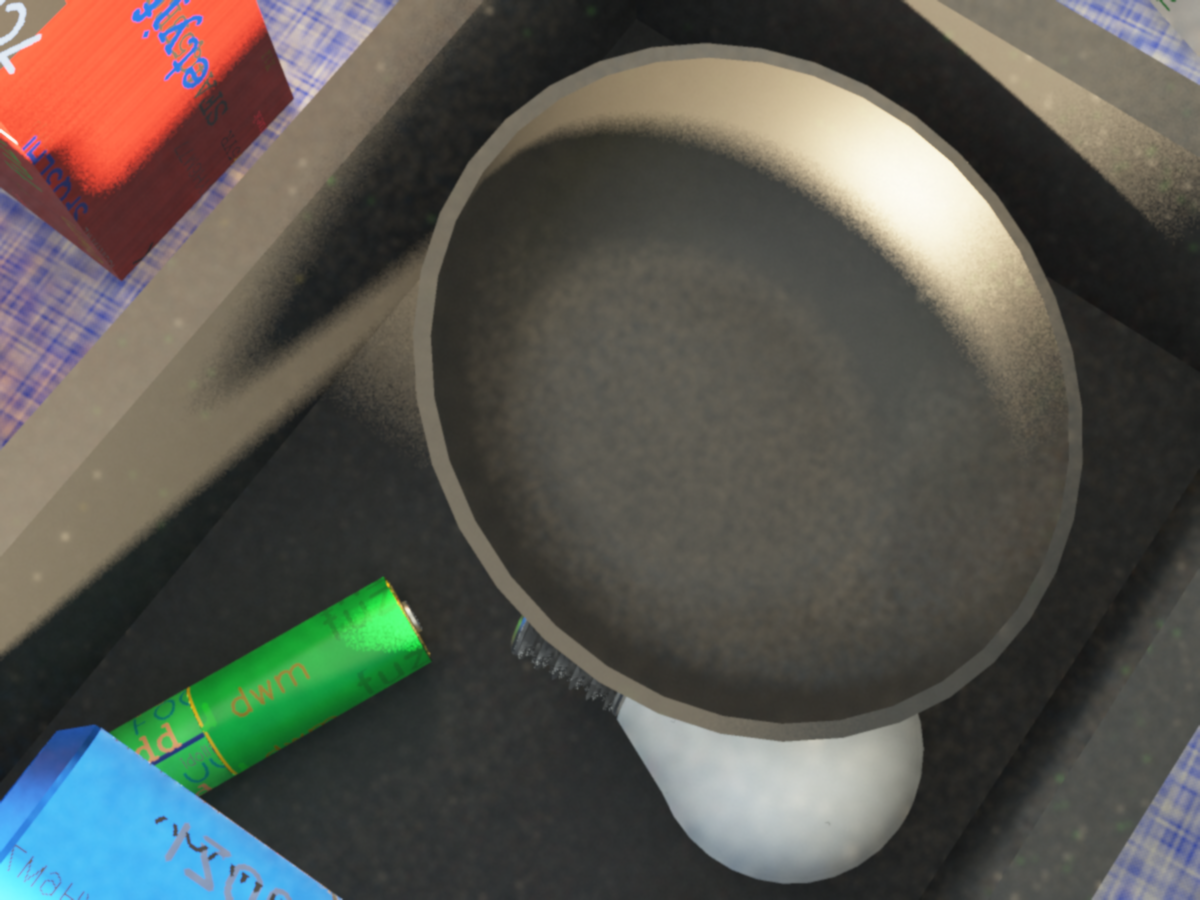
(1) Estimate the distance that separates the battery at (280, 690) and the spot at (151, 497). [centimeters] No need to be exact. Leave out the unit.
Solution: 5
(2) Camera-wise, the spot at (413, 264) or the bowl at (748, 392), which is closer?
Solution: bowl at (748, 392)
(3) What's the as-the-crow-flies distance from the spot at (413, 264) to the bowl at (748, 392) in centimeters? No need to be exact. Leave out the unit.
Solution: 9
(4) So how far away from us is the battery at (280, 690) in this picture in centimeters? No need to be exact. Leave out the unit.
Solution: 32
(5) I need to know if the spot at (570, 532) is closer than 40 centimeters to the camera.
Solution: Yes.
